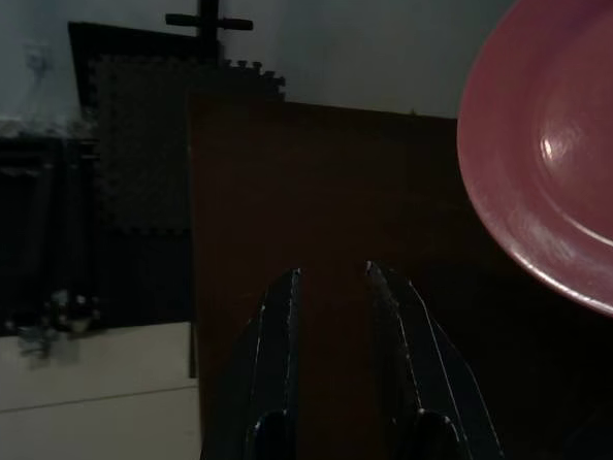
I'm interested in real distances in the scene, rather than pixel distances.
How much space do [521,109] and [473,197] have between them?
73mm

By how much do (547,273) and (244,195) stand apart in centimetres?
24.9

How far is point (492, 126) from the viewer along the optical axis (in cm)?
24.9

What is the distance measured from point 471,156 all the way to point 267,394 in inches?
8.18

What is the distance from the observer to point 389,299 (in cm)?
9.0

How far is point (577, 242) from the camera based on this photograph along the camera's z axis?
0.208m

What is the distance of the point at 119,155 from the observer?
3.717 feet

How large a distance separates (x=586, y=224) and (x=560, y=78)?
10.4cm

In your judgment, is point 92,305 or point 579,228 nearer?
point 579,228

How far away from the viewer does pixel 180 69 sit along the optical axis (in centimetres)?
114.0

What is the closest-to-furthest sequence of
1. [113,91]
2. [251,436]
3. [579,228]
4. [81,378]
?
[251,436] → [579,228] → [81,378] → [113,91]

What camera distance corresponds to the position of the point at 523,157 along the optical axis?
0.759 ft

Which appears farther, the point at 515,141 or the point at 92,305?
the point at 92,305

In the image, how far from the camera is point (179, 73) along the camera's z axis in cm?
114.0

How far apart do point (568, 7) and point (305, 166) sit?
24.7cm

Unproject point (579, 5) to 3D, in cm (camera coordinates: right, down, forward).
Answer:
(16.9, -13.9, 25.9)

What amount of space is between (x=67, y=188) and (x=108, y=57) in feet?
1.197

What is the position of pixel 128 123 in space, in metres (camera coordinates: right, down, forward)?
(-0.483, -0.290, 1.128)

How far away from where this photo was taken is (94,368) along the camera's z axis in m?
0.883

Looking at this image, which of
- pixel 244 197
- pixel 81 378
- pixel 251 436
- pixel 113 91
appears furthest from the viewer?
pixel 113 91

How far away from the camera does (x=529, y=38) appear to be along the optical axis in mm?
269

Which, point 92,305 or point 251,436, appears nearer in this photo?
point 251,436

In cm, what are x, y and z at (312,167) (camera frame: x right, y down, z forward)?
(0.6, -6.5, 43.4)
